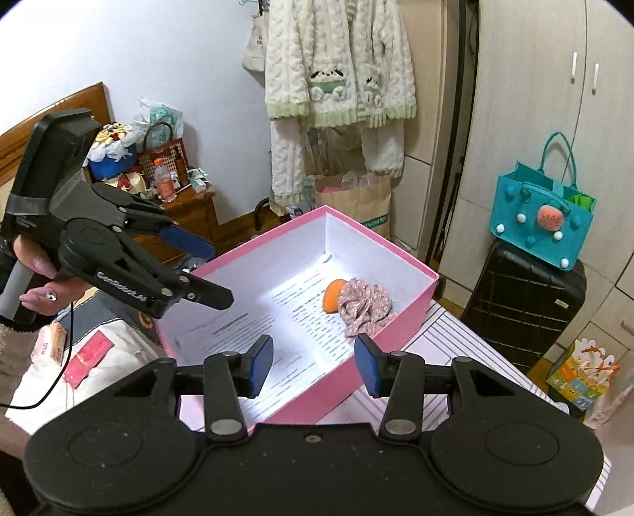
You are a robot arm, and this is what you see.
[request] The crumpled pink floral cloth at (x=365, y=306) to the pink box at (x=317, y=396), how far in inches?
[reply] Roughly 5.8 inches in a straight line.
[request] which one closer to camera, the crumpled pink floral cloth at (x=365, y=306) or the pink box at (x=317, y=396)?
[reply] Should be the pink box.
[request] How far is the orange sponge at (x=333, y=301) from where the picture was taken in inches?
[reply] Estimated at 16.1 inches.
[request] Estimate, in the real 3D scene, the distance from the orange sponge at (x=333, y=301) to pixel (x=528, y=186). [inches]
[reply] About 24.6 inches apart.
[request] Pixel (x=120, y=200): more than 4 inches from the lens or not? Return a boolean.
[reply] true
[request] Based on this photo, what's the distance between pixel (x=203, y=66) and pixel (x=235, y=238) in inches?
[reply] About 37.6 inches, straight-line.
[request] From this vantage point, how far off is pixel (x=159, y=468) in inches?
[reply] 1.5 inches, roughly.
